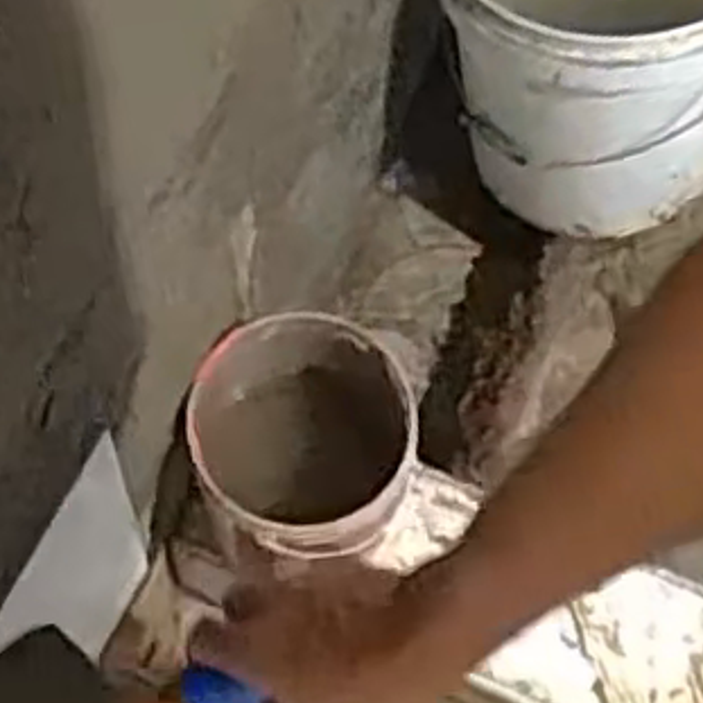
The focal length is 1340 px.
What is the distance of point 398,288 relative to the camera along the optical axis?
144.7 centimetres

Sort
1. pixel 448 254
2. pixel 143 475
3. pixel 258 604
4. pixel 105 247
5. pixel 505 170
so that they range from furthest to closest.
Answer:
pixel 448 254 > pixel 505 170 > pixel 143 475 > pixel 105 247 > pixel 258 604

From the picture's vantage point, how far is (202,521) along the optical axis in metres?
1.170

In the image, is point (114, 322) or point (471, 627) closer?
point (471, 627)

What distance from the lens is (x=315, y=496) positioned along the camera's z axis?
3.811 feet

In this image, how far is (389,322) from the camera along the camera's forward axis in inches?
56.32

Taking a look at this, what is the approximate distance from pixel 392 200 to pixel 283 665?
902 mm

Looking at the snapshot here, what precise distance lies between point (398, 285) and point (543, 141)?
29.0cm

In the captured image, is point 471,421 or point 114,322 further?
point 471,421

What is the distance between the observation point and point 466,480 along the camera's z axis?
4.050 ft

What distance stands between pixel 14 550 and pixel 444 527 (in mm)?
541

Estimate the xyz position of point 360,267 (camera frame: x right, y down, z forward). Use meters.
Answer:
(0.009, -0.091, 1.454)

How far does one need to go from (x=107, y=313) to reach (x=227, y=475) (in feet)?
1.260

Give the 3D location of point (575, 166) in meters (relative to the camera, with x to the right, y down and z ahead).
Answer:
(0.199, -0.166, 1.209)

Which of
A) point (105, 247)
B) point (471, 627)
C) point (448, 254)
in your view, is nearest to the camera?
point (471, 627)

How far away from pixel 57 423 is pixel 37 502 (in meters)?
0.045

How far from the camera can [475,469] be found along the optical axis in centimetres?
126.2

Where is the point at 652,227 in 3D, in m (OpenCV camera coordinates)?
(0.294, -0.123, 1.338)

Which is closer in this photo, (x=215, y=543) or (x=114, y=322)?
(x=114, y=322)

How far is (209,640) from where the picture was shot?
647 millimetres

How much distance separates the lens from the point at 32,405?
71.8 centimetres

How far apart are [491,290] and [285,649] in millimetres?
839

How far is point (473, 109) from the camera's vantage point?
127.7 centimetres
